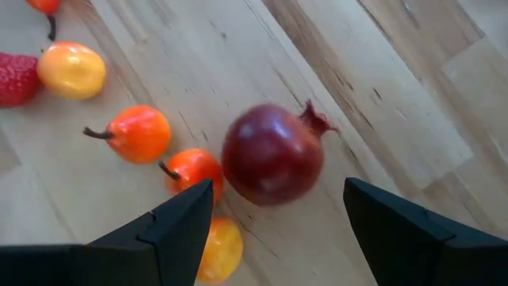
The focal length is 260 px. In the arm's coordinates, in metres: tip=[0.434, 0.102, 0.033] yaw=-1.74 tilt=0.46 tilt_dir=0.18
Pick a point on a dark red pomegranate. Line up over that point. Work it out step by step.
Dark red pomegranate: at (273, 155)
Where the gripper would land: (284, 186)
Offset right in the image ≈ -0.003 m
Offset up in the image ≈ 0.013 m
Image right, in the arm's axes = (cos(yaw), sin(yaw)) = (cos(-1.74), sin(-1.74)) = (-0.168, -0.986)
Image up, in the arm's axes = (-sin(yaw), cos(yaw)) = (0.986, -0.168)
Move = offset right × image right + offset up × image up = -0.003 × (-0.168, -0.986) + 0.013 × (0.986, -0.168) = (0.013, 0.001) m
Goal = tip + move = (0.434, 0.102) + (0.013, 0.001) = (0.447, 0.103) m
Length of the move = √(0.013² + 0.001²) = 0.013 m
Lined up before moving (within 0.02 m)? 0.013 < 0.02, so yes
